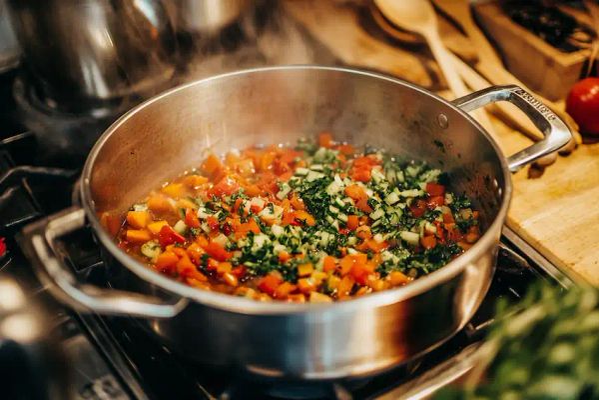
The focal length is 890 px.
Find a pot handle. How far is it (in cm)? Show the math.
Location: (67, 281)
Endpoints: (23, 231), (169, 317)
Span in pixels = √((169 - 23)² + (317 - 231)²) = 169 px
Real span ≈ 9.8 cm
Depth = focal length · real span / span in pixels = 890 · 9.8 / 169 = 51.6 cm
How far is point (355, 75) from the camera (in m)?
0.718
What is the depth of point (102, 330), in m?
0.586
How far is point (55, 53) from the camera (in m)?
0.709
